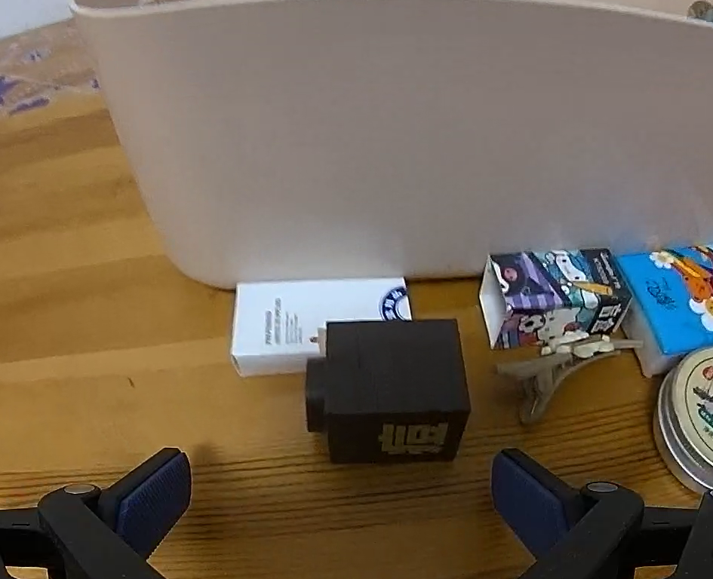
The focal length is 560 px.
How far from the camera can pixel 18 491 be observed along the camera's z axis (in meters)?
0.155

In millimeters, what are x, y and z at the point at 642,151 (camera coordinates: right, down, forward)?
(91, -45, 159)

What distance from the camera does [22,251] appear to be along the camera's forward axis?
0.766ft

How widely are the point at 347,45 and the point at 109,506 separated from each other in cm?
11.5

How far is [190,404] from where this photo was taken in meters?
0.180

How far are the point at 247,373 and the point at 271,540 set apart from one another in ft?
0.193

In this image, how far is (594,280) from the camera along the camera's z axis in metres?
0.186

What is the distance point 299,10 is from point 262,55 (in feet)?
0.051

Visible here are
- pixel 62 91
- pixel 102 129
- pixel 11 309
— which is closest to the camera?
pixel 11 309

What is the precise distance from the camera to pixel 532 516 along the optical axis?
111 millimetres

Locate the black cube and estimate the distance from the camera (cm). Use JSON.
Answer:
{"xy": [390, 399], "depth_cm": 14.7}

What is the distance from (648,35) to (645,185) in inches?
2.43

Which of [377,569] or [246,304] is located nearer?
[377,569]

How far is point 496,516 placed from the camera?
0.506ft

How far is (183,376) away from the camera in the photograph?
188mm

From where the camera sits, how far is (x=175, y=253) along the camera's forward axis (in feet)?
0.637

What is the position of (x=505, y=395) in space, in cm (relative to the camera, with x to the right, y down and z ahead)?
(5.0, 3.5, 18.2)

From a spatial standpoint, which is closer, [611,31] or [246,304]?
[611,31]

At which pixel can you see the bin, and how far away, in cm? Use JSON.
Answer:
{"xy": [458, 131], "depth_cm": 15.0}
